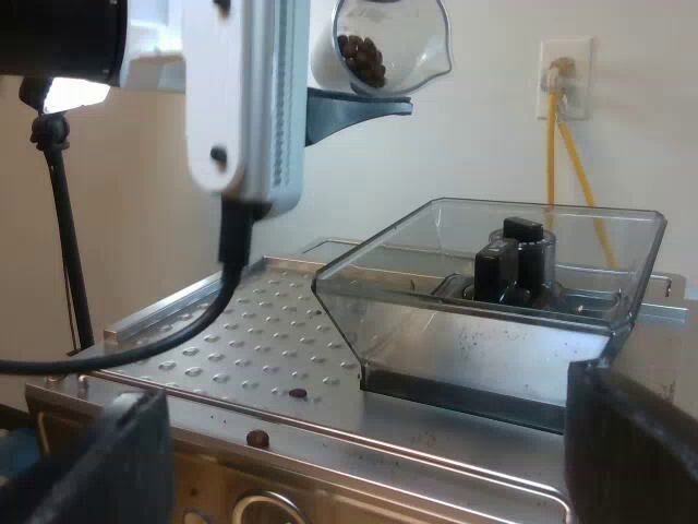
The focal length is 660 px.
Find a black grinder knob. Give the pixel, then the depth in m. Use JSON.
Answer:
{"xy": [524, 262], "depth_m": 0.350}

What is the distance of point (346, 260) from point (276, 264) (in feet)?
0.632

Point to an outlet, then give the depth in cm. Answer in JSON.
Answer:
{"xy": [563, 76], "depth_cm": 107.8}

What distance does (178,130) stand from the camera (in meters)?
1.468

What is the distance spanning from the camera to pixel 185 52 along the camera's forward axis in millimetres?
217

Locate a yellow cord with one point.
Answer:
(573, 164)

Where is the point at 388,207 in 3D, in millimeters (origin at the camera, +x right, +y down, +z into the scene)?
(57, -127, 1271)

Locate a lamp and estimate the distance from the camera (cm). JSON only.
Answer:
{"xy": [60, 218], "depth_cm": 120.2}

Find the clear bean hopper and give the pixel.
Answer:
(492,284)

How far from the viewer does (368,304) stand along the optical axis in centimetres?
29.9

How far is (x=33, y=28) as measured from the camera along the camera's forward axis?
24.7 cm

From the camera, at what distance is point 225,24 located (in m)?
0.208

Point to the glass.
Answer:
(382, 43)

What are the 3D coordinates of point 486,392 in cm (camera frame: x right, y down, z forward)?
(5.6, 5.2, 29.2)

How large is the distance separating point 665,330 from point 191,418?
0.261 m

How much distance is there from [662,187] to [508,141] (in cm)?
25.4

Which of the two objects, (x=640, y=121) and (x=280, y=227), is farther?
(x=280, y=227)

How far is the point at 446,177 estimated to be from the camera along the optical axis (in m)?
1.203

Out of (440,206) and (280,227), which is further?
(280,227)

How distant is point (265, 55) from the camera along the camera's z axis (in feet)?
0.675

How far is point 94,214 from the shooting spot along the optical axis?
5.467 ft

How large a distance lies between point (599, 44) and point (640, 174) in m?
0.213
